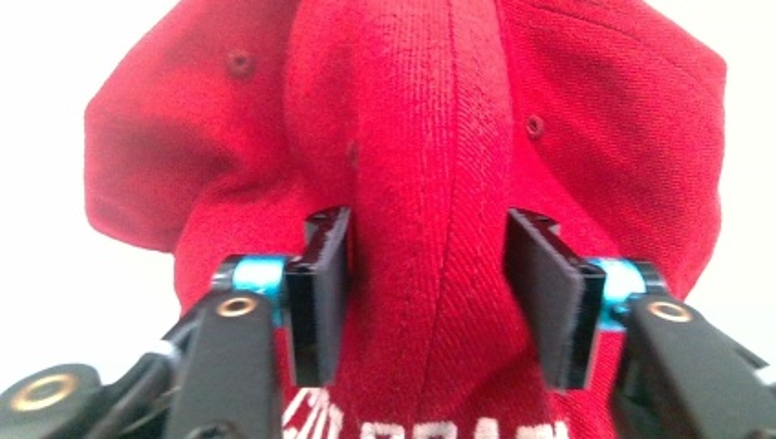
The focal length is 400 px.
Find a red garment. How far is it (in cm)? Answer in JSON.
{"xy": [427, 112], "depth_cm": 9.6}
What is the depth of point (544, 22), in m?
0.143
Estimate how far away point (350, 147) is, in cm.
13.5
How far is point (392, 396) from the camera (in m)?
0.102
